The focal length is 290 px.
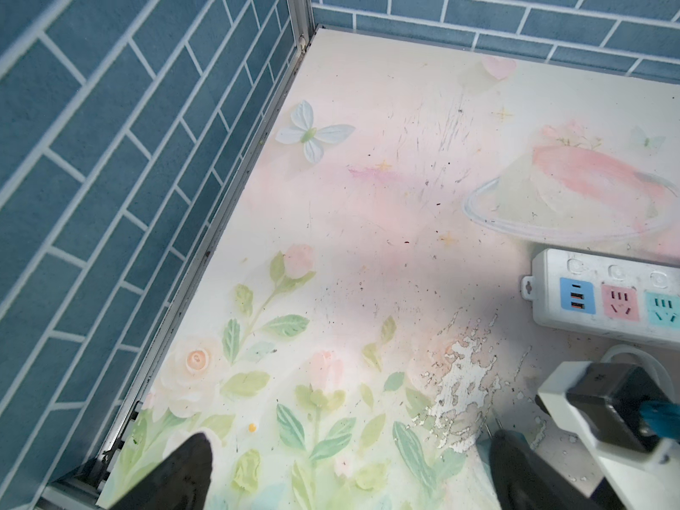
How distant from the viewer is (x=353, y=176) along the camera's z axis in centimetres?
41.9

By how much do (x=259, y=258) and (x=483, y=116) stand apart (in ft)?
1.28

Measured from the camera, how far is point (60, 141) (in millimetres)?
251

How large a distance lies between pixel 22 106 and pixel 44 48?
1.76 inches

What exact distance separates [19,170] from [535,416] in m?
0.50

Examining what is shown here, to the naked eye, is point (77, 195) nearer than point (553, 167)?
Yes

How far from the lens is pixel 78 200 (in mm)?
273

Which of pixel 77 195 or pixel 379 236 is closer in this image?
pixel 77 195

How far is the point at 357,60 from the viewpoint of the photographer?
20.35 inches

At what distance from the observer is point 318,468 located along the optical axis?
279mm

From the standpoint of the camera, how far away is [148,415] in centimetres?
31.5

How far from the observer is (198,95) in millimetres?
390

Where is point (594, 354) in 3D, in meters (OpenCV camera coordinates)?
(0.281, 0.103, 0.299)

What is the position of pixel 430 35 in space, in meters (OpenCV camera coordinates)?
(0.159, -0.357, 0.518)

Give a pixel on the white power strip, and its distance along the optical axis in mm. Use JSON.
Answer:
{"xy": [568, 304], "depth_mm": 292}

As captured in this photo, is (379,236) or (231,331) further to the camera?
(379,236)

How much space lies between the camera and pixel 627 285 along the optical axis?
0.968ft

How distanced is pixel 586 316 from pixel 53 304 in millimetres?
521
